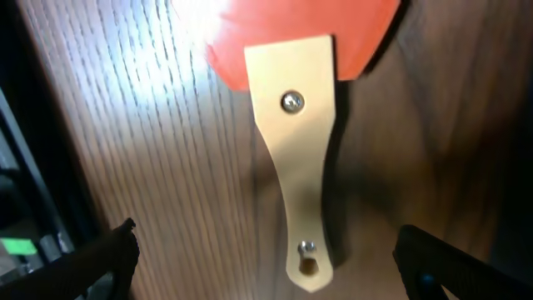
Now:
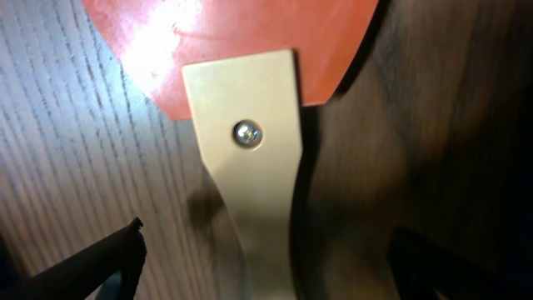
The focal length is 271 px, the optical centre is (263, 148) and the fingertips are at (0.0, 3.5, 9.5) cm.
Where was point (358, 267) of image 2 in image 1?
[375, 214]
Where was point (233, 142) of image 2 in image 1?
[281, 109]
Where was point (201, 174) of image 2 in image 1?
[251, 136]
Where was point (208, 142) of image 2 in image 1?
[261, 108]
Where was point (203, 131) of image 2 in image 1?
[257, 99]
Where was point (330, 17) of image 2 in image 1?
[362, 8]
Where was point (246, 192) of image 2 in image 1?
[288, 151]
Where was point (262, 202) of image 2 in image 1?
[301, 157]
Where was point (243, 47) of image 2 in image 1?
[291, 32]
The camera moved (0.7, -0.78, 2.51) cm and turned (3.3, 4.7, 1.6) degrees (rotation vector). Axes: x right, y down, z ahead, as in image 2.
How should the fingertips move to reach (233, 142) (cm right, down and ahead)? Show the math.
Match in image 1: (281, 109)
Lens distortion: small
With the camera's turn undone = (281, 109) rotated by (-3.3, -4.7, -1.6) degrees = (258, 125)
Parallax in x = 258 - 233 = 25 px
Pixels from centre = 258 - 263 = -5 px
Depth = (focal length × move right - pixels from centre × move ahead) / parallax = (271 × 0.7 - (-5) × 2.51) / 25 = (189.7 - (-12.55)) / 25 = 202.25 / 25 = 8.1 cm
Right of the camera = (x - centre x) × depth / focal length = (233 - 263) × 8.1 / 271 = -0.9 cm
Down from the camera = (y - centre y) × depth / focal length = (142 - 148) × 8.1 / 271 = -0.2 cm
Offset = (right, down, depth) - fingertips = (-0.9, -0.2, 8.1) - (0.0, 3.5, 9.5) = (-0.9, -3.7, -1.4) cm
Would the fingertips close on that exact spot? no
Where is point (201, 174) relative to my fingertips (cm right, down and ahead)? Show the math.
Match in image 1: (251, 136)
Lens distortion: small
With the camera's turn undone = (251, 136) rotated by (-3.3, -4.7, -1.6) degrees = (228, 152)
Parallax in x = 228 - 201 = 27 px
Pixels from centre = 228 - 263 = -35 px
Depth = (focal length × move right - pixels from centre × move ahead) / parallax = (271 × 0.7 - (-35) × 2.51) / 27 = (189.7 - (-87.85)) / 27 = 277.55 / 27 = 10.3 cm
Right of the camera = (x - centre x) × depth / focal length = (201 - 263) × 10.3 / 271 = -2.4 cm
Down from the camera = (y - centre y) × depth / focal length = (174 - 148) × 10.3 / 271 = 1.0 cm
Offset = (right, down, depth) - fingertips = (-2.4, 1.0, 10.3) - (0.0, 3.5, 9.5) = (-2.4, -2.5, 0.8) cm
Would the fingertips close on that exact spot? no
